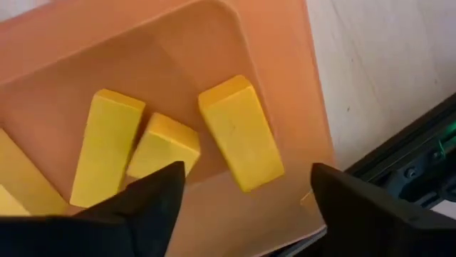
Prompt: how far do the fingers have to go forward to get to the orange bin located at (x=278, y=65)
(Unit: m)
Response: The gripper's remaining advance to be level with the orange bin located at (x=278, y=65) is 0.060m.

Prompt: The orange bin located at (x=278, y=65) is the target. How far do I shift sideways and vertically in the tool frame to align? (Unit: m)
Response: The in-plane displacement from the gripper axis to the orange bin located at (x=278, y=65) amounts to 0.022m right and 0.042m up.

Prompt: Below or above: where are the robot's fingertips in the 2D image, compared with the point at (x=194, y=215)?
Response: The robot's fingertips appear above the point at (x=194, y=215) in the 2D image.

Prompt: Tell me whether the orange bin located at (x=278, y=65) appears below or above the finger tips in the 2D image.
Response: In the 2D image, the orange bin located at (x=278, y=65) is above the finger tips.

